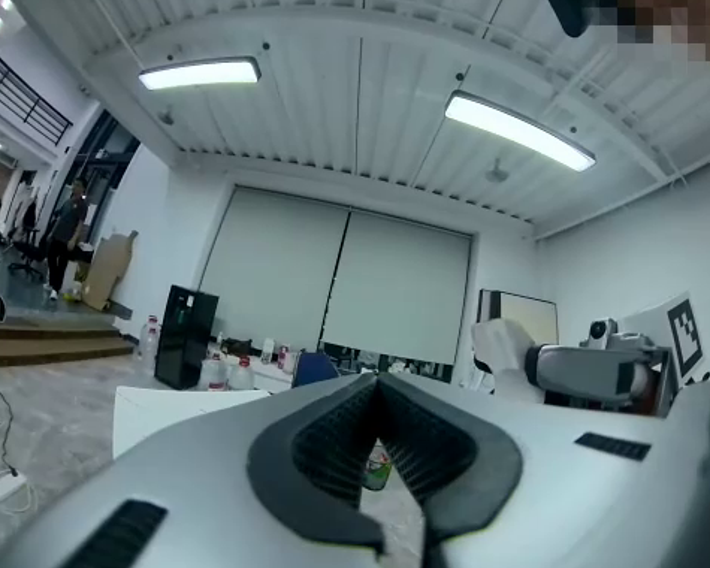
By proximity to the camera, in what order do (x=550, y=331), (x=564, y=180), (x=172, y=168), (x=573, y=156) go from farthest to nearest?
(x=172, y=168) → (x=550, y=331) → (x=564, y=180) → (x=573, y=156)

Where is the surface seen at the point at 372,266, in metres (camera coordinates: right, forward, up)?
(0.239, 3.001, 0.230)

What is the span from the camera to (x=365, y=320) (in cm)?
293.3

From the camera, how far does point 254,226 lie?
304.3 cm

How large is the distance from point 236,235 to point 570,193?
4418 millimetres

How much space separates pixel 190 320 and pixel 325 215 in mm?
2108

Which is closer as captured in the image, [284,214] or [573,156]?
[573,156]

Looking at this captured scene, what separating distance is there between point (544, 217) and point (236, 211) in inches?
179.24

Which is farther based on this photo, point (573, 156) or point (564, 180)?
point (564, 180)

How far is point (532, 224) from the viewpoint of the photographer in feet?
9.168

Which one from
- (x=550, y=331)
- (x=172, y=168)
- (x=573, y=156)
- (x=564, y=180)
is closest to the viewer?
(x=573, y=156)

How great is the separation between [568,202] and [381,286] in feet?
8.952

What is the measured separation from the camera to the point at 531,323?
7.654ft

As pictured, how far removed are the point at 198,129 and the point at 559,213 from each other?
501.3 centimetres

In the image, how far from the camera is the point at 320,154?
251.9 centimetres

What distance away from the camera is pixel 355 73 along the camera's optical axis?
1.318 m

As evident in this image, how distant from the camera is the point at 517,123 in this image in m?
0.996

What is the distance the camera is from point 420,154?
6.943 feet

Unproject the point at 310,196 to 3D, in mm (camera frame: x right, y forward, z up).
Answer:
(-646, 3015, 1222)

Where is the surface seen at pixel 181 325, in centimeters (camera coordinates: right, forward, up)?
(-184.0, 211.0, -46.3)

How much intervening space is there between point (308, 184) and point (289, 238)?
30.75 inches

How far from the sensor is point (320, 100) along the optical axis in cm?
166.8

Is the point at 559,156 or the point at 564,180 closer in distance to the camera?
the point at 559,156
